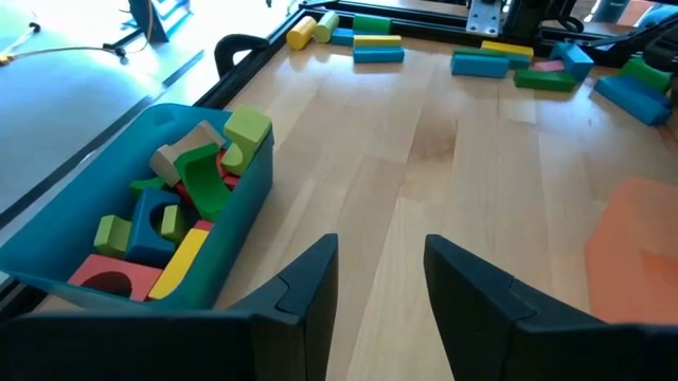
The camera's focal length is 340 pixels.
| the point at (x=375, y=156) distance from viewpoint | 38 cm |
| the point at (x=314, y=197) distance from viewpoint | 34 cm |
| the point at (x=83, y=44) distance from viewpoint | 241 cm |
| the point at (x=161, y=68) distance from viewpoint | 224 cm |
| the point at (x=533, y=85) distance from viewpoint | 47 cm |
